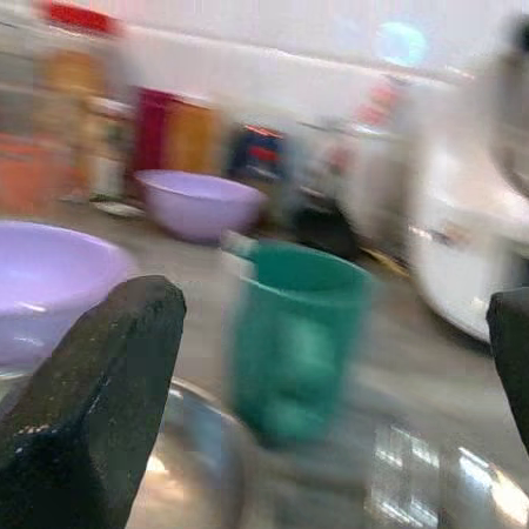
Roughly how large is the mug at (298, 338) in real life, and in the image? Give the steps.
Real span ≈ 11.8 cm
Endpoints: (293, 444), (304, 247)
Span in pixels = √((304 − 293)² + (444 − 247)²) = 197 px
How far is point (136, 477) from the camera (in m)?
0.076
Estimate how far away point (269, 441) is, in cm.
23.7
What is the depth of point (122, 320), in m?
0.074
